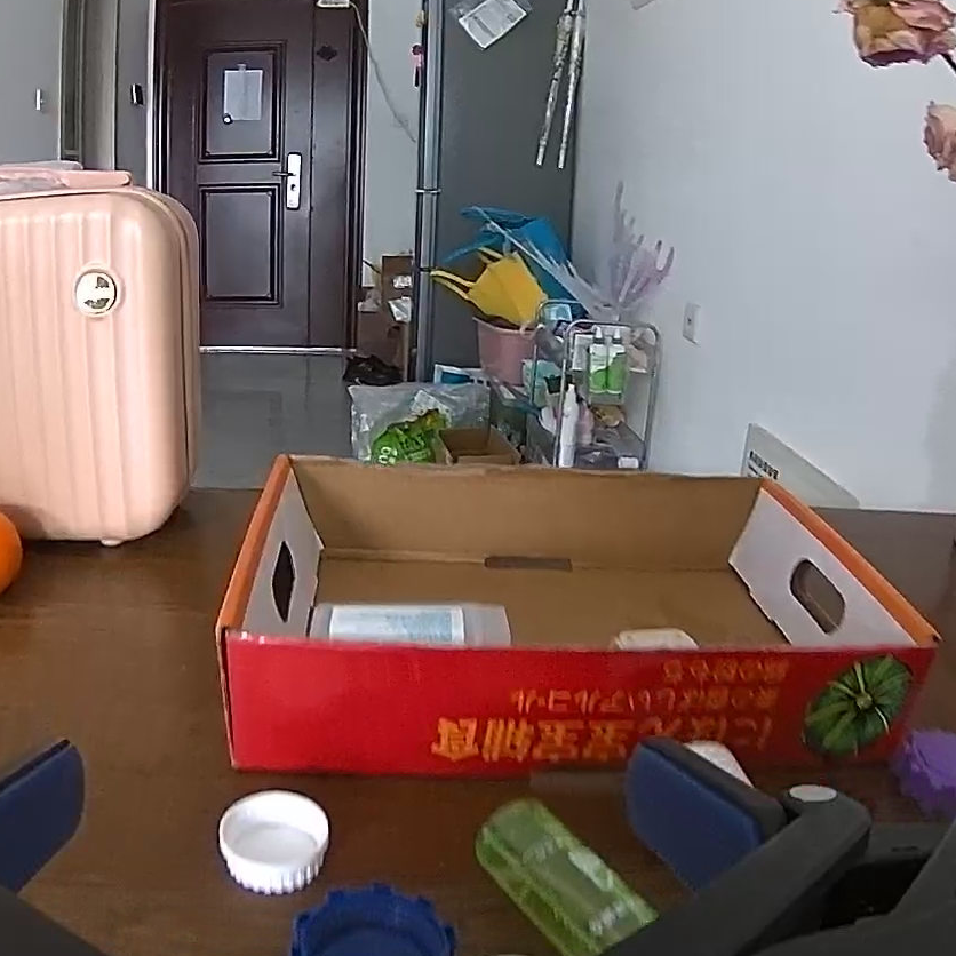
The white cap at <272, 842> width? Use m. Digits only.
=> 0.042
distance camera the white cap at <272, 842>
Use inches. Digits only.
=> 12.0
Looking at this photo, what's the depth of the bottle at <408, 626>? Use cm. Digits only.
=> 35.2
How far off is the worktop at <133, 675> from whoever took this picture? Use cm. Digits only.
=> 43.1
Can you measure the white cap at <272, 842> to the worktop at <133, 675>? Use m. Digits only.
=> 0.157
